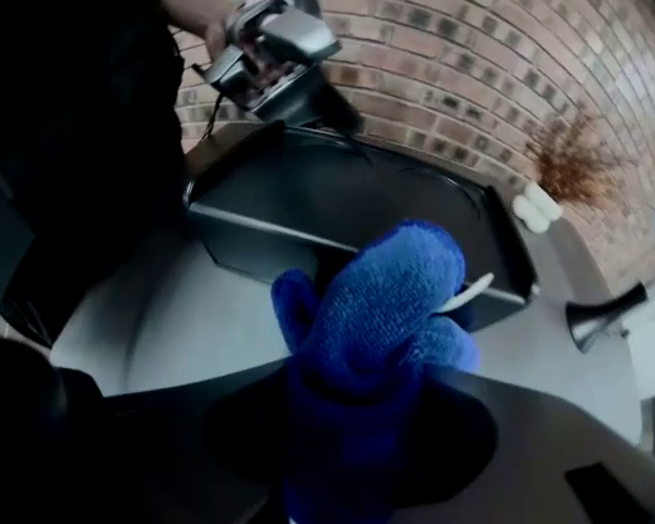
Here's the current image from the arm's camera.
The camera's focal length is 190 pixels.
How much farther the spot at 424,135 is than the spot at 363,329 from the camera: 37.1 centimetres.
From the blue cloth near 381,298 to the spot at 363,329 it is 1.4 centimetres.
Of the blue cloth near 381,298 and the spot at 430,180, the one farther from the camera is the spot at 430,180.
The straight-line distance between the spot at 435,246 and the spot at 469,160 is 62.7 centimetres.
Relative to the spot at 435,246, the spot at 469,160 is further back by 37.9 centimetres.
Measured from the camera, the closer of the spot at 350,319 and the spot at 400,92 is the spot at 350,319.
